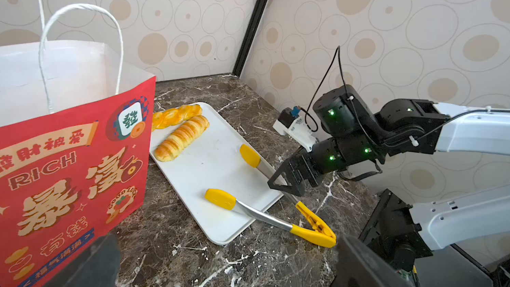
Q: How far are the fingers' ends from the red paper bag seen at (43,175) (m)? A rough figure will do.
A: 0.23
